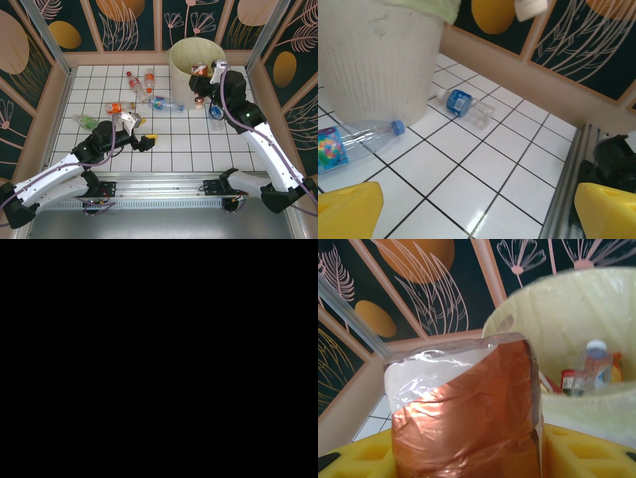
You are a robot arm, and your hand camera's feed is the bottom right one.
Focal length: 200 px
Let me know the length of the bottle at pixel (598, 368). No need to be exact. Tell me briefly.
The object referred to as the bottle at pixel (598, 368) is roughly 0.09 metres long.
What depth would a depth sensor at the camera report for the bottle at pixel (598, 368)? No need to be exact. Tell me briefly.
In camera coordinates, the bottle at pixel (598, 368) has a depth of 0.35 metres.
